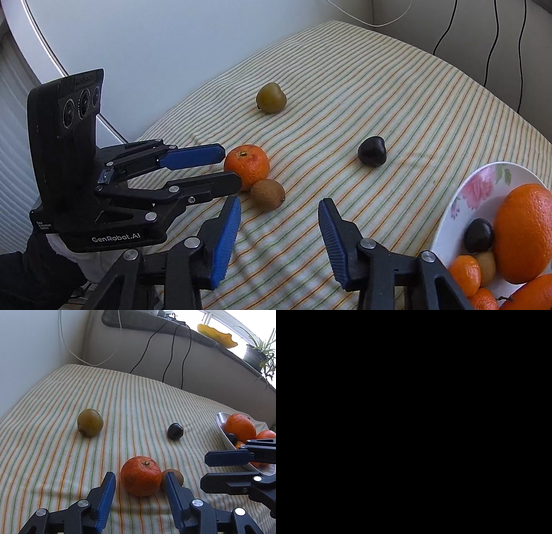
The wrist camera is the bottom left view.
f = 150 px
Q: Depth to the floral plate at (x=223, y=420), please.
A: 277 millimetres
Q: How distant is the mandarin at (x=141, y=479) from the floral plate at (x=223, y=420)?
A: 248 millimetres
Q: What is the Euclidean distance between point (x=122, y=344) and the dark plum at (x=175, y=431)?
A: 388 millimetres
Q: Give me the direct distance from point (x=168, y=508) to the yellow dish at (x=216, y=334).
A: 610 millimetres
